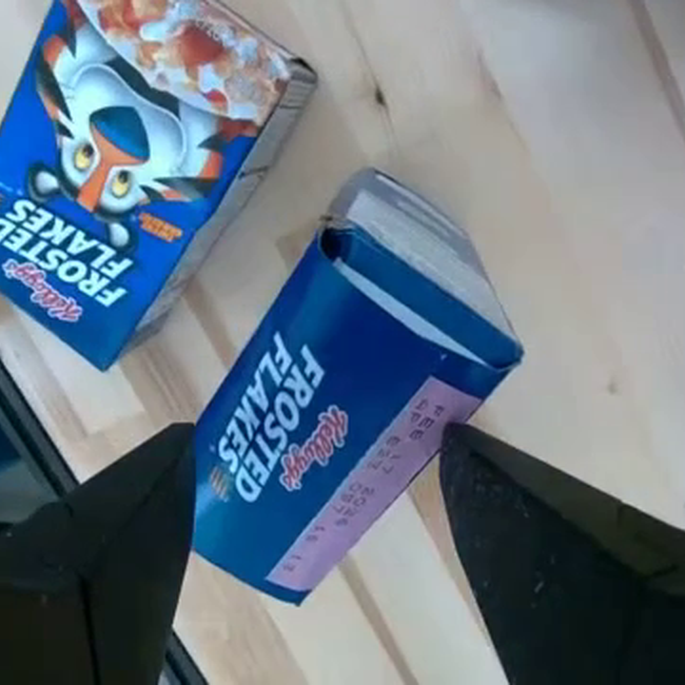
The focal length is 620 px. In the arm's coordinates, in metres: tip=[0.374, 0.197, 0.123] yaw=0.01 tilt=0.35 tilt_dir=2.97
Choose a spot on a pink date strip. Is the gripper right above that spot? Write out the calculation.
Pink date strip: pixel (410, 457)
Where the gripper would land: (320, 450)
Error right in the picture ≈ 0.016 m
Error up in the picture ≈ 0.000 m
Picture right, in the arm's axes = (cos(yaw), sin(yaw)) = (cos(0.01), sin(0.01)) = (1.000, 0.010)
Picture up, in the arm's axes = (-sin(yaw), cos(yaw)) = (-0.010, 1.000)
Move = error right · picture right + error up · picture up = 0.016 · (1.000, 0.010) + 0.000 · (-0.010, 1.000) = (0.016, 0.000) m
Target = tip + move = (0.374, 0.197) + (0.016, 0.000) = (0.390, 0.197) m
Length of the move = √(0.016² + 0.000²) = 0.016 m
Lined up (within 0.02 m)? 0.016 < 0.02, so yes
